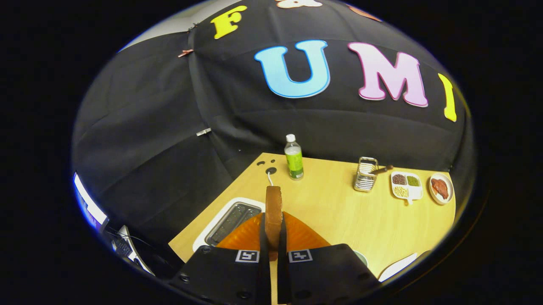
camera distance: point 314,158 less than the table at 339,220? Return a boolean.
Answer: false
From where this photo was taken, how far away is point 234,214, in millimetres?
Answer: 283 millimetres
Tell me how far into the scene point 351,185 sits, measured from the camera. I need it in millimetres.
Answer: 471 millimetres
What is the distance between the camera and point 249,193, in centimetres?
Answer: 55.0 centimetres
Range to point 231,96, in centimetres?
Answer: 70.5 centimetres
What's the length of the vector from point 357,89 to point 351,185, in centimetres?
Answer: 44.3 centimetres
